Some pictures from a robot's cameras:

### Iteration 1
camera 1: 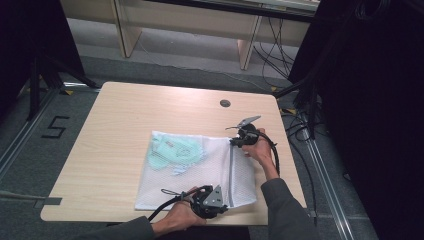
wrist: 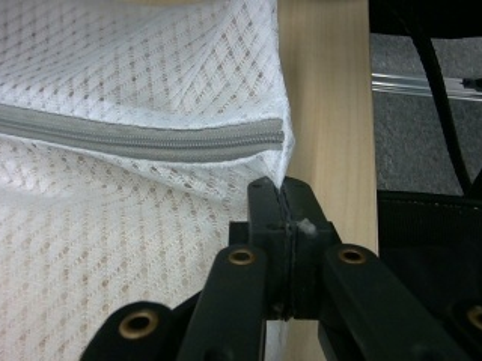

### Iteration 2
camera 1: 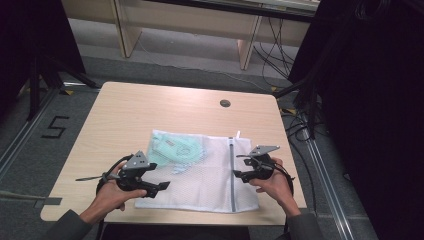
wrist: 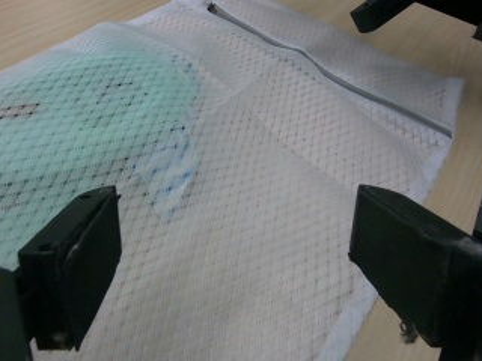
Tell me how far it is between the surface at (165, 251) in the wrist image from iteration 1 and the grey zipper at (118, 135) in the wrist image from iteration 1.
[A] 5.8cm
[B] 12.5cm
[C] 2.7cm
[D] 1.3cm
A
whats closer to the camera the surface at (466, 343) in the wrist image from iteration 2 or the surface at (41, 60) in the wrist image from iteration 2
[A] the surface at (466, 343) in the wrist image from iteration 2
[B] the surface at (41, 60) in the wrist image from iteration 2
A
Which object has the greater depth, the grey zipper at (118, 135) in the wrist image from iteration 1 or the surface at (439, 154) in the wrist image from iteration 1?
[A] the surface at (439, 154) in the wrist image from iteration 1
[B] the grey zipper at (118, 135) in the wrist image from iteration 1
A
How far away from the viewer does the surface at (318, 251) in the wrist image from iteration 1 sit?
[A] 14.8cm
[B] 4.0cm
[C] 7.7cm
C
